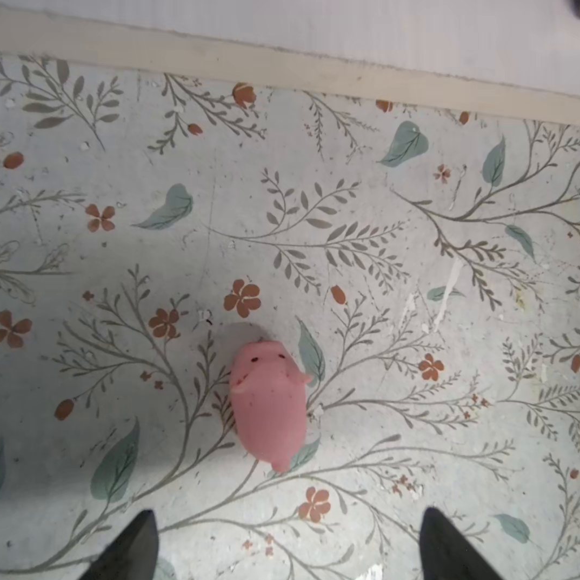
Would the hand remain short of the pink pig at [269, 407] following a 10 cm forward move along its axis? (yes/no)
No.
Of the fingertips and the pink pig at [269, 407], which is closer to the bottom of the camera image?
The fingertips.
